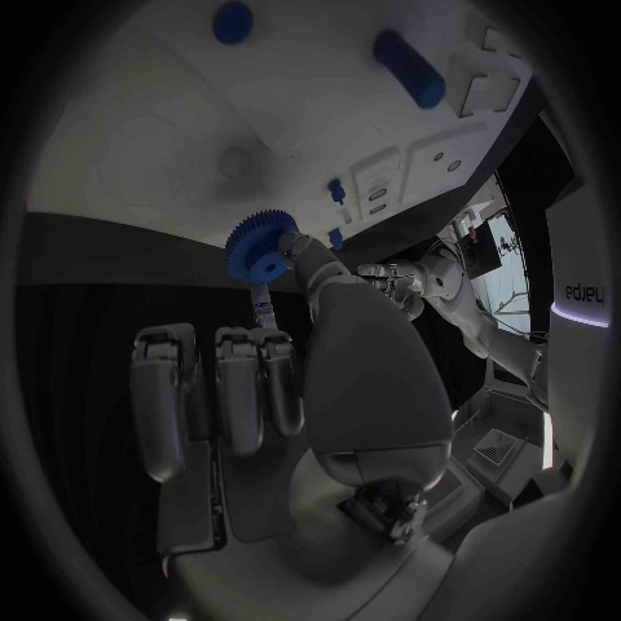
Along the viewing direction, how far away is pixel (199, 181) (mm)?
~100 millimeters
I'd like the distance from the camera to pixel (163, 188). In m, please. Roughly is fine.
~0.09 meters
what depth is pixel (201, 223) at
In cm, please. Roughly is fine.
~14 centimeters
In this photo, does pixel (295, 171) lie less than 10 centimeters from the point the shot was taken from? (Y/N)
N
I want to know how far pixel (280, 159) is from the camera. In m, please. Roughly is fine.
~0.11 meters
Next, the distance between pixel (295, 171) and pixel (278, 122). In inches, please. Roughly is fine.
~2 inches
